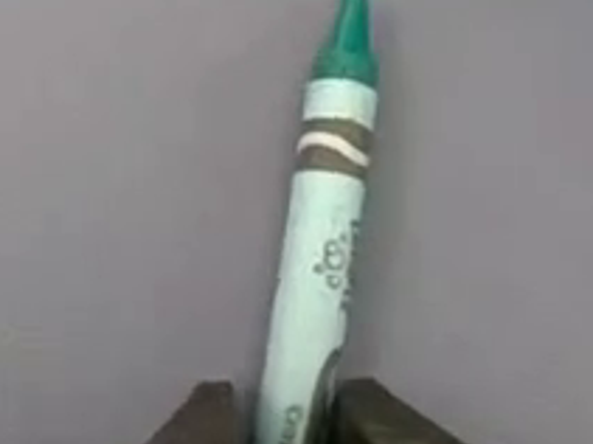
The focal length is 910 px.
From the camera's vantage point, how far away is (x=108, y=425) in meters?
0.10

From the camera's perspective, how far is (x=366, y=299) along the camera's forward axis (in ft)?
0.33

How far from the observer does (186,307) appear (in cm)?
10.0

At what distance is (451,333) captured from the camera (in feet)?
0.33

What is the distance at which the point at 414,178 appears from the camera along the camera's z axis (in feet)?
0.34

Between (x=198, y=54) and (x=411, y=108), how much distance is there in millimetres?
25

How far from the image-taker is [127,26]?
0.11 meters

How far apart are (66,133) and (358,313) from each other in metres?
0.04

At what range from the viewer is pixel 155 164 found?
10.3cm

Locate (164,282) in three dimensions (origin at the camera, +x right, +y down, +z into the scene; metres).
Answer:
(-0.015, 0.007, 0.101)

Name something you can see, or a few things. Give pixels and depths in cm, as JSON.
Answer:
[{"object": "single teal crayon", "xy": [307, 265], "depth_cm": 9.8}]

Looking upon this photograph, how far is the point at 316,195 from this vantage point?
0.325 feet

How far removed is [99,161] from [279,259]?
0.02 meters

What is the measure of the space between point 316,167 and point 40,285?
3.3 cm

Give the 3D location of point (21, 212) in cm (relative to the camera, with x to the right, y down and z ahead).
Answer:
(-3.1, -0.1, 10.1)
